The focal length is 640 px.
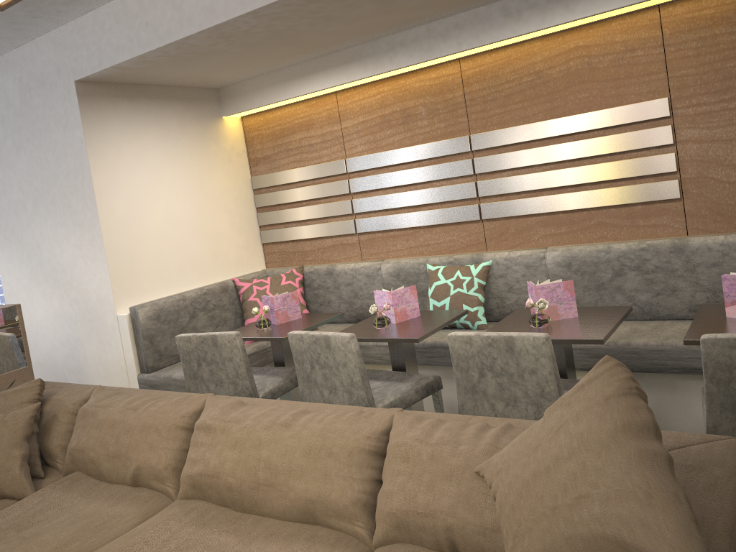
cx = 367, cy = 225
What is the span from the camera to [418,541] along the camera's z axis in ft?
5.23

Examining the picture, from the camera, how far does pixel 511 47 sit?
3512mm

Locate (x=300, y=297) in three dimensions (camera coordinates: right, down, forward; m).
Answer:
(-0.45, 0.47, 4.18)

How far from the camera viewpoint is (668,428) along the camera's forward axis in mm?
2888

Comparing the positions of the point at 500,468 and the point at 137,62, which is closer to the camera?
the point at 500,468

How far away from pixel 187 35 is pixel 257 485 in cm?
214

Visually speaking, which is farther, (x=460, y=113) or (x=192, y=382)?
(x=460, y=113)

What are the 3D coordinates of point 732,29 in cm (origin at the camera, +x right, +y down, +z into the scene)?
(168, -91, 293)

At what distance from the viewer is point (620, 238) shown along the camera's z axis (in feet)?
10.9

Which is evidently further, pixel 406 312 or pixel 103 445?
pixel 406 312

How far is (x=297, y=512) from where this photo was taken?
1806 millimetres

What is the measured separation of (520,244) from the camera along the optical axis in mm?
3637

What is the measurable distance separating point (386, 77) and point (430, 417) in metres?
2.55

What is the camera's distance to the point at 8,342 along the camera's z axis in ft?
10.5

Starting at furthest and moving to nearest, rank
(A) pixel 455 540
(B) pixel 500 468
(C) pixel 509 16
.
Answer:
(C) pixel 509 16 > (A) pixel 455 540 > (B) pixel 500 468

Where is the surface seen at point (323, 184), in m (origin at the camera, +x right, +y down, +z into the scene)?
(-0.30, -0.28, 4.34)

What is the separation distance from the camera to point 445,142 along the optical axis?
3.79 metres

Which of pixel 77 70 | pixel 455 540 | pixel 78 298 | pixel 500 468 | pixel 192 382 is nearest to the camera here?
pixel 500 468

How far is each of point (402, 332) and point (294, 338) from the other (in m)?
0.49

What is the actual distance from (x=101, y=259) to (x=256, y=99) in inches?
57.8

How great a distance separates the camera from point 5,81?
4.02 metres

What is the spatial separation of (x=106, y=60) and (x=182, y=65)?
16.1 inches

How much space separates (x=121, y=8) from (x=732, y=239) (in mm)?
3212
